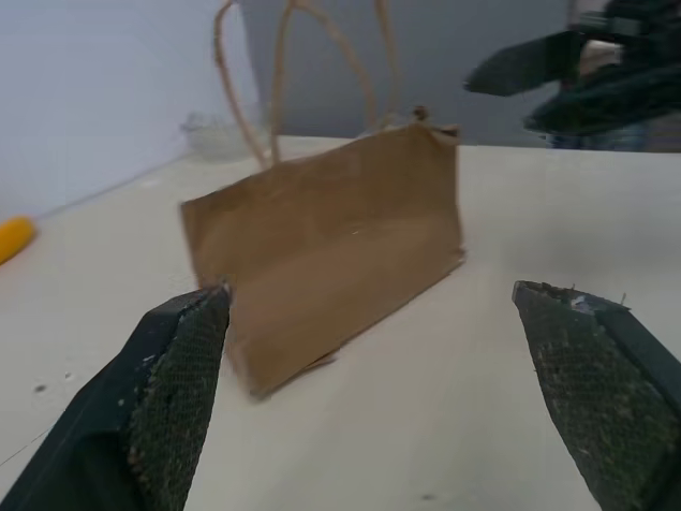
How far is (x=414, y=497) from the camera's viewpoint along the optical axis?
19.3 cm

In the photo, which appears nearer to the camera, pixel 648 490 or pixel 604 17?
pixel 648 490

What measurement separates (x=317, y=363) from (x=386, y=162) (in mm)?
143

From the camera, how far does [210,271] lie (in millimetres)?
247

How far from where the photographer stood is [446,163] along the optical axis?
318mm

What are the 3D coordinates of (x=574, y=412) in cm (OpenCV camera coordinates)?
(4.3, 2.9, 7.7)

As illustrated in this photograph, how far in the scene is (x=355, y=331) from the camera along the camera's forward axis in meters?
0.29

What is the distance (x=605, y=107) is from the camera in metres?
0.18

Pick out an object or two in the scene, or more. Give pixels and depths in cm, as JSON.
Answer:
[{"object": "bag", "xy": [329, 246], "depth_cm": 28.0}]

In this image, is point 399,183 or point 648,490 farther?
point 399,183

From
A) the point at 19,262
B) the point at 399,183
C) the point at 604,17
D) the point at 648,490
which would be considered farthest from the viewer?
the point at 19,262

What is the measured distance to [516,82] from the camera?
0.816ft

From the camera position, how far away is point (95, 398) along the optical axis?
0.06m

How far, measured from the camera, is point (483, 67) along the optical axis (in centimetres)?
24.9

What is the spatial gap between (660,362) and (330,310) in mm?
222

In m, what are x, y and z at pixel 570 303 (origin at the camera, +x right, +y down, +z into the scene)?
(0.044, 0.009, 0.080)

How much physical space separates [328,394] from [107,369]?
0.676ft

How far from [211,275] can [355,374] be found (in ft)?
0.35
